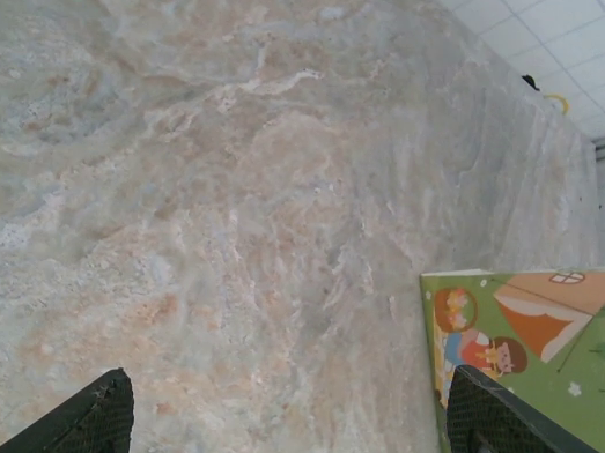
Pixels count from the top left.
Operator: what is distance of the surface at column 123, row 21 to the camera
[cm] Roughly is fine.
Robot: 30
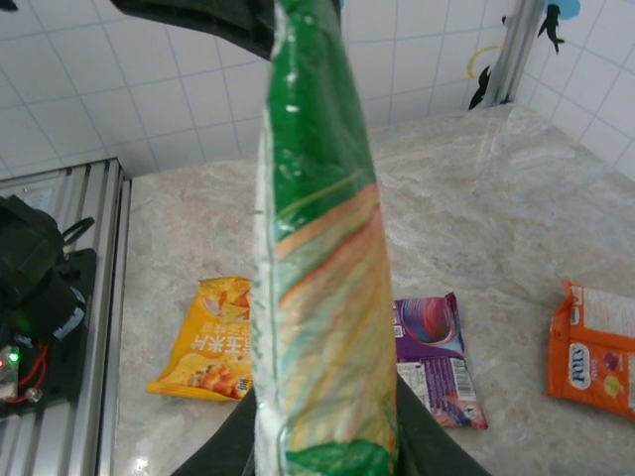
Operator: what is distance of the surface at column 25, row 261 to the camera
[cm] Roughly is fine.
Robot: 33
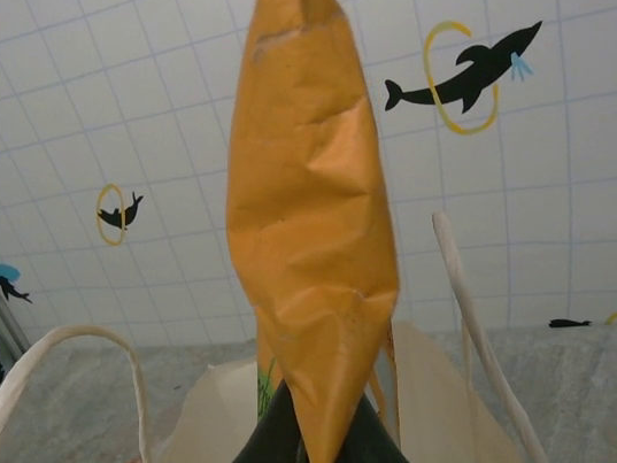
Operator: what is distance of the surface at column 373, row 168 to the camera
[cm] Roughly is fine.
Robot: 6
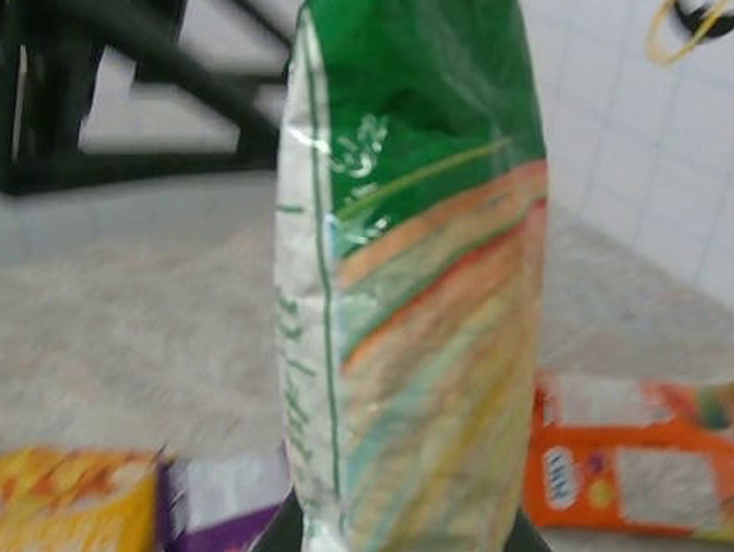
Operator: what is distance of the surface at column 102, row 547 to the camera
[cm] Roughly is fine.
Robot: 39
